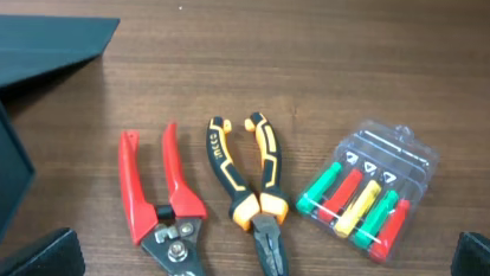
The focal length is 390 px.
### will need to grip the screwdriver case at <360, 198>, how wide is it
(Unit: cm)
Roughly 7.3 cm.

